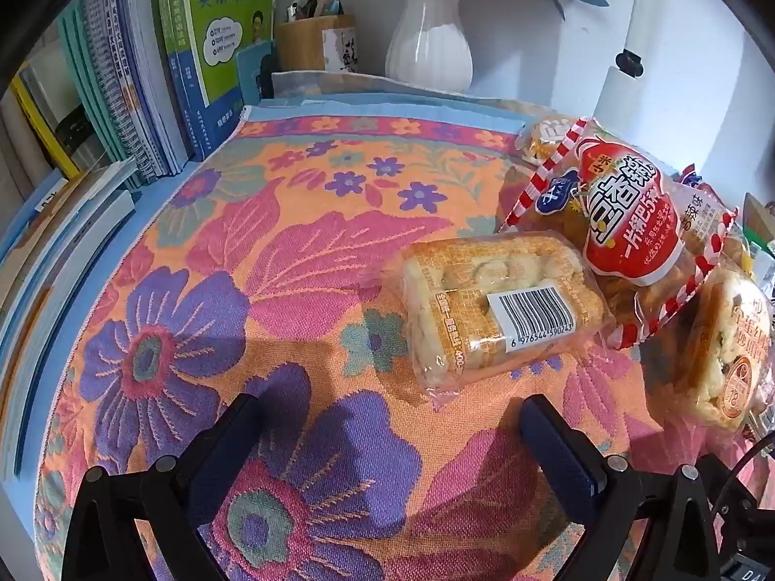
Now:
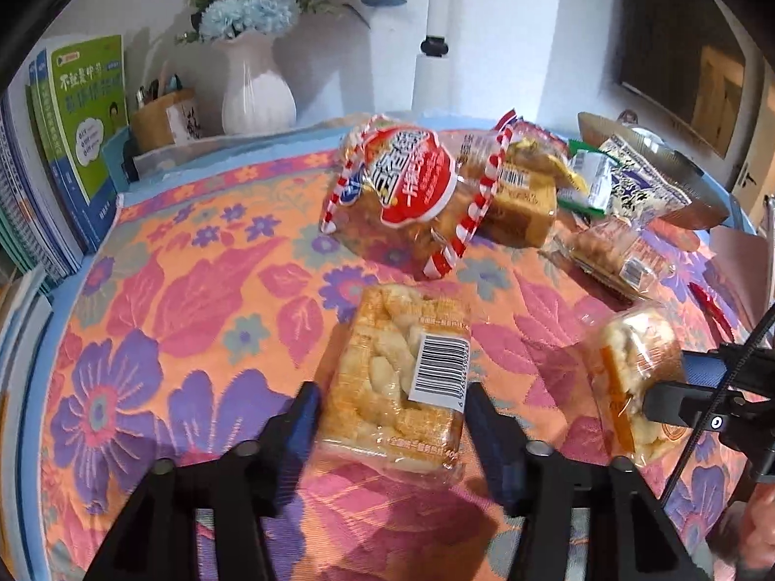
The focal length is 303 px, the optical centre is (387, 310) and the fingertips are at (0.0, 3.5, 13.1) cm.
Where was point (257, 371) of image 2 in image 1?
[380, 398]
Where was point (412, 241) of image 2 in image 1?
[609, 298]
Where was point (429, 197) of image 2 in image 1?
[651, 258]
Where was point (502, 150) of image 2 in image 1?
[726, 234]
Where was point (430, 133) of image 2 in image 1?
[657, 172]
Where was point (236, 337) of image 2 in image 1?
[361, 337]
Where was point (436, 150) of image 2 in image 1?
[666, 200]
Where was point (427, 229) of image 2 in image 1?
[626, 289]
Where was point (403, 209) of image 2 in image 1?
[618, 258]
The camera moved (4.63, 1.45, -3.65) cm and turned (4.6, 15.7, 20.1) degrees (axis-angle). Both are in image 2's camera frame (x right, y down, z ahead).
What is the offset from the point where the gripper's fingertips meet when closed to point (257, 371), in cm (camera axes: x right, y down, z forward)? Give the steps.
In image 1: (380, 398)
Lens distortion: too large to triangulate
Estimated depth: about 14.0 cm
Right of the camera: about -6.5 cm
Down from the camera: about 3.0 cm
Offset = (right, down, depth) - fingertips = (-6.5, 3.0, 14.0) - (0.0, 3.5, 13.1) = (-6.5, -0.5, 0.9) cm
Would closing now pinch that exact spot? no
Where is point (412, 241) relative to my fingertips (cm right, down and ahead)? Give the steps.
In image 1: (609, 298)
Lens distortion: too large to triangulate
Estimated depth: about 17.5 cm
Right of the camera = (x - centre x) * depth / focal length = (412 - 387) * 17.5 / 303 = 1.4 cm
Down from the camera = (y - centre y) * depth / focal length = (241 - 310) * 17.5 / 303 = -4.0 cm
Offset = (right, down, depth) - fingertips = (1.4, -4.0, 17.5) - (0.0, 3.5, 13.1) = (1.4, -7.5, 4.4) cm
Would closing now pinch that exact spot? no
